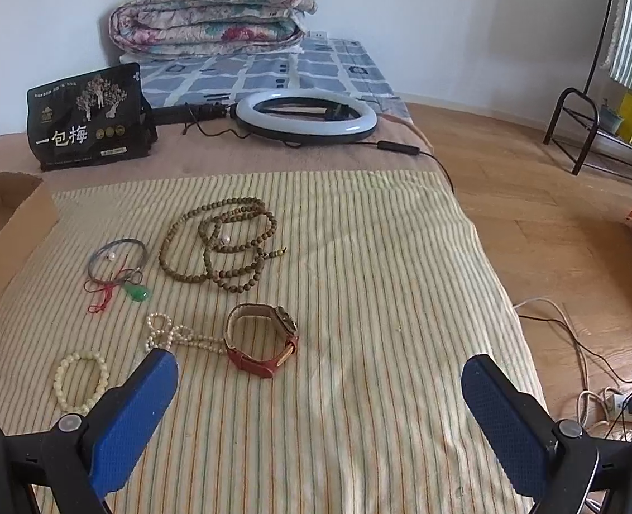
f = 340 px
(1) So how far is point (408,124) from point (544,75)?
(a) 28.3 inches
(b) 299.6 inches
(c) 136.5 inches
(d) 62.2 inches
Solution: (d)
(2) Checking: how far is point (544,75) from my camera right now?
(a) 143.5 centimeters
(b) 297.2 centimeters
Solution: (a)
